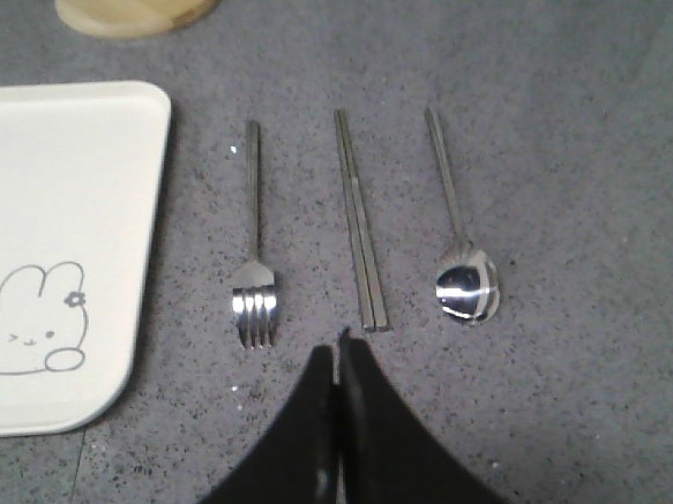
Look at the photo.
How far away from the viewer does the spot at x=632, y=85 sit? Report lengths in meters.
It's 0.439m away.
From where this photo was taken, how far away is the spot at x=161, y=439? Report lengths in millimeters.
The depth is 284mm.
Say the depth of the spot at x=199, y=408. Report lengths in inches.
It's about 11.5in away.
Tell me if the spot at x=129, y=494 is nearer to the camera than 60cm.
yes
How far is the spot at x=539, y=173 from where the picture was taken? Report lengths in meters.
The spot at x=539, y=173 sits about 0.386m away.
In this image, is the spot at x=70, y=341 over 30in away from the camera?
no
